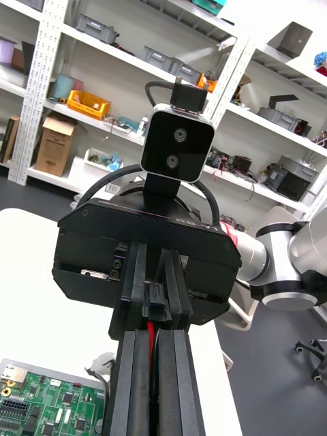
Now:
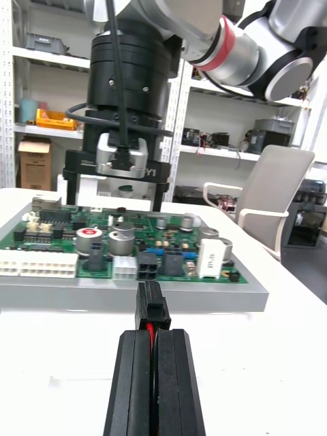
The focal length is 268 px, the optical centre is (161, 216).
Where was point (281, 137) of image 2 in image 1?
[300, 182]
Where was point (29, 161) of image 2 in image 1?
[50, 138]
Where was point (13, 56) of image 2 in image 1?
[61, 33]
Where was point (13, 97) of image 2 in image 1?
[51, 72]
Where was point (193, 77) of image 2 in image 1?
[232, 100]
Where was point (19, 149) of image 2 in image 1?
[43, 125]
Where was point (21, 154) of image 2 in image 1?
[44, 129]
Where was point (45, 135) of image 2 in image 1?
[72, 117]
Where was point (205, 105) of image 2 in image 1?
[237, 127]
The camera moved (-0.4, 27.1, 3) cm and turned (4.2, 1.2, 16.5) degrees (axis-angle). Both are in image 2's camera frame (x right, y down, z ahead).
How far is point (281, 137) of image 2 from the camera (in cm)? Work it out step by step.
Same point in image 1: (300, 182)
Lens distortion: small
Without the rotation = (300, 182) rotated by (-4.2, -1.2, -16.5) degrees = (279, 165)
Shift in y = 165 - 137 = 28 px
Pixels from centre = 165 - 216 = -51 px
Depth = (focal length * move down - pixels from centre * move ahead) / shift = (268 * 27.1 - (-51) * 3) / 28 = (7262.8 - (-153)) / 28 = 7415.8 / 28 = 264.9 cm
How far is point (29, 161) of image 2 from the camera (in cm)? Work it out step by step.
Same point in image 1: (50, 138)
Lens distortion: small
Without the rotation = (50, 138) rotated by (-4.2, -1.2, -16.5) degrees = (30, 193)
Shift in y = 193 - 161 = 32 px
Pixels from centre = 193 - 216 = -23 px
Depth = (focal length * move down - pixels from centre * move ahead) / shift = (268 * 27.1 - (-23) * 3) / 32 = (7262.8 - (-69)) / 32 = 7331.8 / 32 = 229.1 cm
